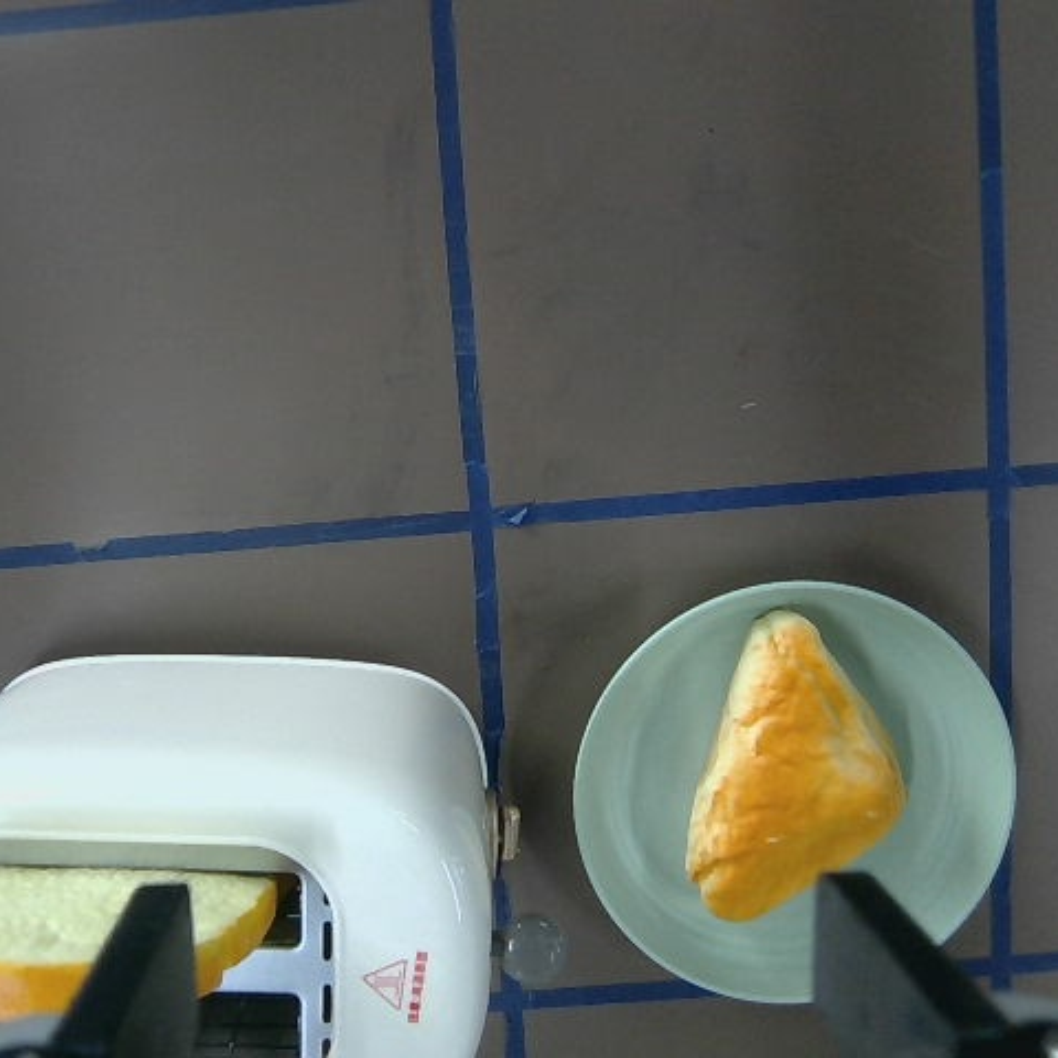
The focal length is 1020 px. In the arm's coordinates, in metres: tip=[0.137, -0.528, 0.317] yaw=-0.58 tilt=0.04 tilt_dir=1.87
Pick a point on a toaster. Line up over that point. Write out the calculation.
Toaster: pixel (331, 776)
Spot straight below the gripper: (468, 604)
Gap right in the picture ≈ -0.048 m
Gap up in the picture ≈ -0.036 m
Picture right, in the arm's axes = (cos(yaw), sin(yaw)) = (cos(-0.58), sin(-0.58)) = (0.836, -0.548)
Picture up, in the arm's axes = (-sin(yaw), cos(yaw)) = (0.548, 0.836)
Move = gap right · picture right + gap up · picture up = -0.048 · (0.836, -0.548) + (-0.036) · (0.548, 0.836) = (-0.060, -0.004) m
Goal = tip + move = (0.137, -0.528) + (-0.060, -0.004) = (0.077, -0.532) m
Length of the move = √((-0.060)² + (-0.004)²) = 0.060 m
Lined up to begin with (within 0.02 m)? 0.060 ≥ 0.02, so no
